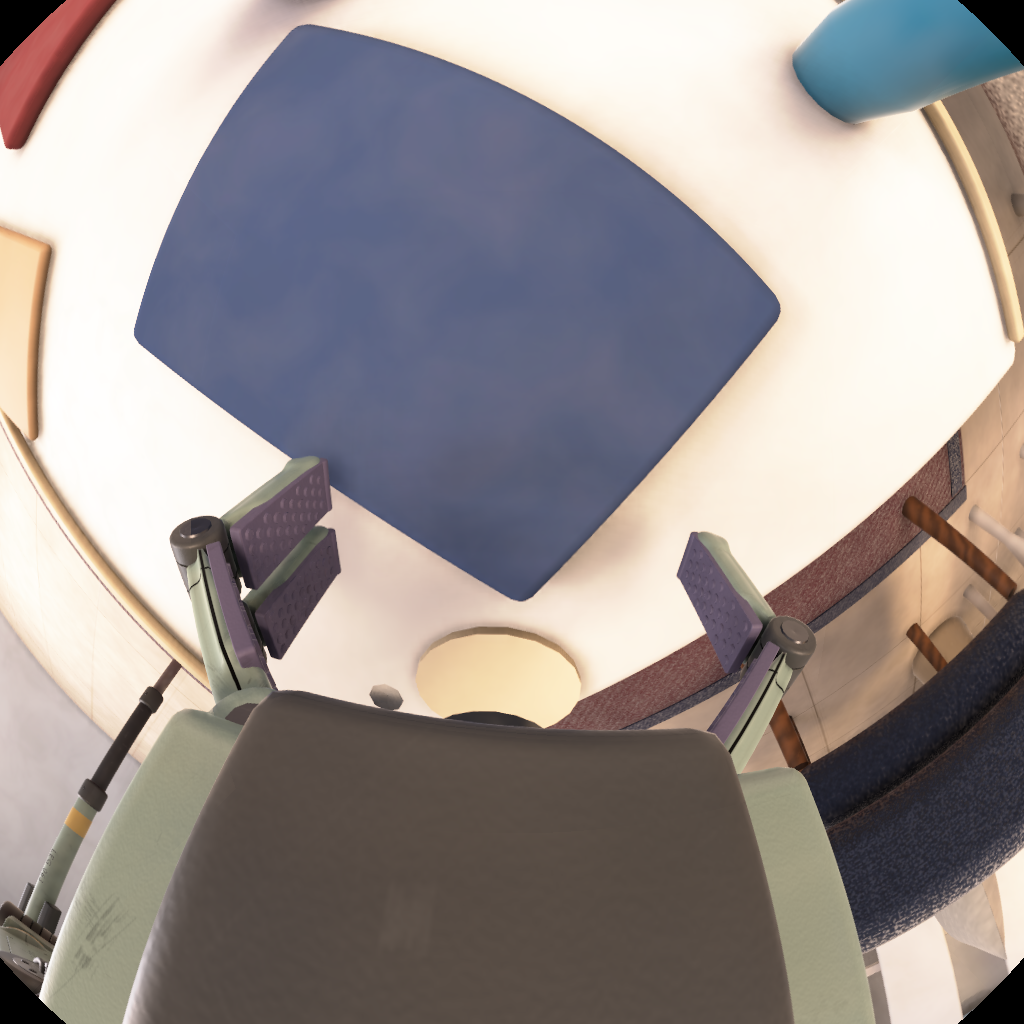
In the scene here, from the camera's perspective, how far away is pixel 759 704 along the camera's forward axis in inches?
2.54

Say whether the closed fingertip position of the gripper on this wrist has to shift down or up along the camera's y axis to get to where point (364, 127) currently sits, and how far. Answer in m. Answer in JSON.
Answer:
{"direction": "up", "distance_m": 0.142}

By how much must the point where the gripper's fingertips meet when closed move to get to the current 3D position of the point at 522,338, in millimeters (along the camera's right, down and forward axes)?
(4, -65, -6)

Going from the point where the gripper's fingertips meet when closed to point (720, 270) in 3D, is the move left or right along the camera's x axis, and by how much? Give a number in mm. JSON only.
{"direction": "right", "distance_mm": 72}

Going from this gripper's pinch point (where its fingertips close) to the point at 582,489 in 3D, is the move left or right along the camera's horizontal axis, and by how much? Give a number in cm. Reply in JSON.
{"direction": "right", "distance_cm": 2.7}

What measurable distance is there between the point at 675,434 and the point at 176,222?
0.23m

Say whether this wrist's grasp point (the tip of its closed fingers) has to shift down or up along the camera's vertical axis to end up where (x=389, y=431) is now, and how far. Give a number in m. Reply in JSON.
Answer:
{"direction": "up", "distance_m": 0.037}

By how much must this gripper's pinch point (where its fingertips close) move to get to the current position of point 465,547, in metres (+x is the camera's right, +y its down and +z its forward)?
(-0.018, 0.006, 0.032)

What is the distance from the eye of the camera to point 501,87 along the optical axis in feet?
0.28

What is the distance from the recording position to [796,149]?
0.10 m

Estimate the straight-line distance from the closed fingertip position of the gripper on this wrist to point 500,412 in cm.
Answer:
4.3

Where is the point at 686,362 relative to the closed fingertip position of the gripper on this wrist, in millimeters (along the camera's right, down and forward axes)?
(62, -60, -6)

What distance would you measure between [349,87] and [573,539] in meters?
0.20

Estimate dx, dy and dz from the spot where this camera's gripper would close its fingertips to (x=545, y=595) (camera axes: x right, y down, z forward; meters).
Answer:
(0.018, 0.034, 0.068)

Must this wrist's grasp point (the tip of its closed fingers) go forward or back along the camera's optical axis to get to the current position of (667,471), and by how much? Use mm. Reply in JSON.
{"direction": "forward", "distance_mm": 36}

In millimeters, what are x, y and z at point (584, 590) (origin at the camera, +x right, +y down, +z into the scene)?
(36, 39, 199)

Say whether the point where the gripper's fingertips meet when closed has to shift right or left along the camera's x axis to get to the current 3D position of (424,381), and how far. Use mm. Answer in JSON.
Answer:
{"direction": "left", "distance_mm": 29}

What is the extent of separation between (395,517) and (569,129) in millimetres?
159

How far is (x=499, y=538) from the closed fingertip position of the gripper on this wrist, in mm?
29

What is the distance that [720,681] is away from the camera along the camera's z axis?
0.85m
